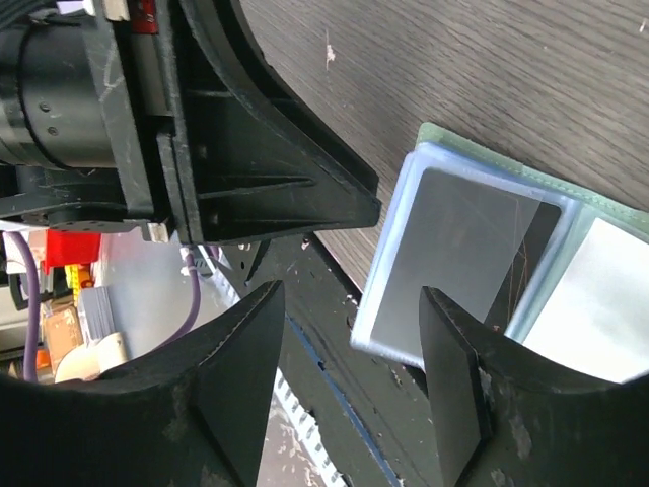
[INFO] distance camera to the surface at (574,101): 0.16 meters
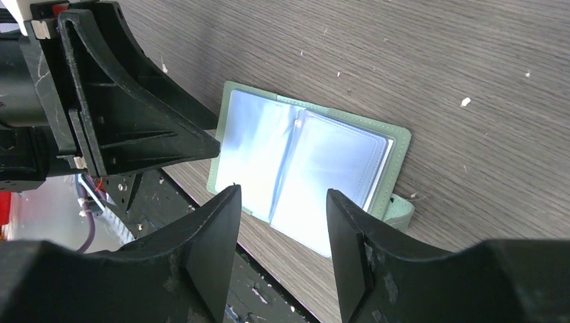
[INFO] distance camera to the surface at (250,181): 0.25 meters
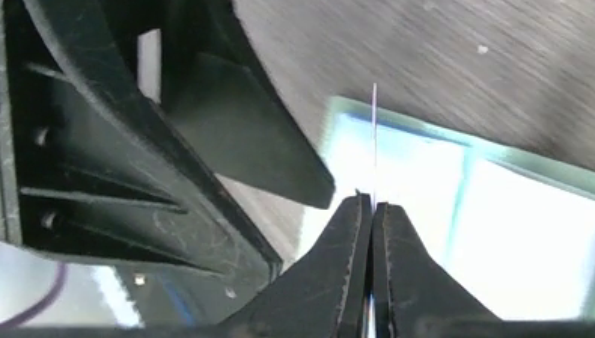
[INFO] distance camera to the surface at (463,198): 0.25 meters
